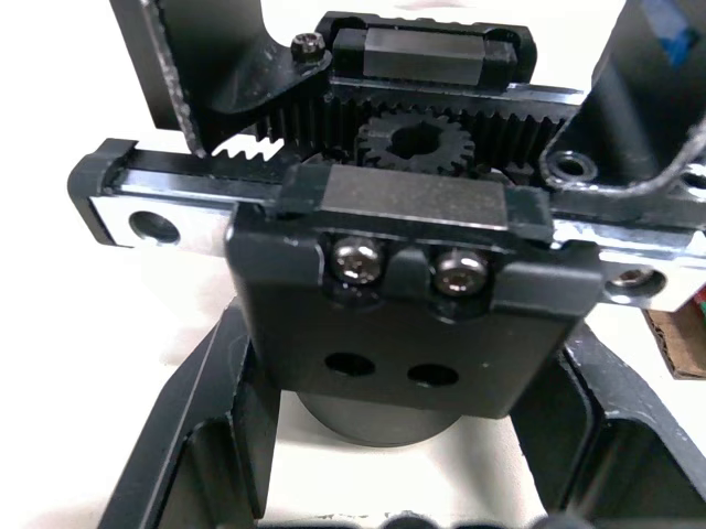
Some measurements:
Q: At what distance from the camera does the spot at (71,259) appear? [centimeters]
A: 12.3
Q: What's the z-distance of the spot at (514,103) from the camera? [centimeters]
A: 6.5
Q: How far off is the spot at (664,315) from whoever took this picture? [centimeters]
A: 11.0
Q: Taking depth into account, what's the distance between the spot at (419,83) and the spot at (664,315)? [centimeters]
A: 9.1
Q: Give me the range from the camera to the spot at (361,501). [centimeters]
A: 8.4
Q: Distance of the spot at (352,428) from the lens? [centimeters]
A: 7.9
